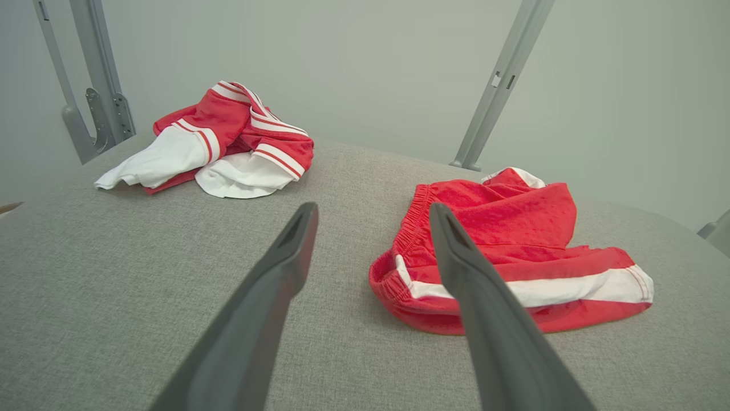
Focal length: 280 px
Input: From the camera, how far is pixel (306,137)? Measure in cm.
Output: 32.8 cm
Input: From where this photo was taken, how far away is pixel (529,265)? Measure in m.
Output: 0.235 m
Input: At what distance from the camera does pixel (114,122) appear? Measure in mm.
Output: 683 mm
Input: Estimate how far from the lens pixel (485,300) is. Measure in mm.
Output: 71 mm
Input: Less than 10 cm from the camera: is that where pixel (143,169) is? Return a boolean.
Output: false
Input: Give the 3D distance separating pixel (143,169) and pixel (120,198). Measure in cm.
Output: 4.0 cm
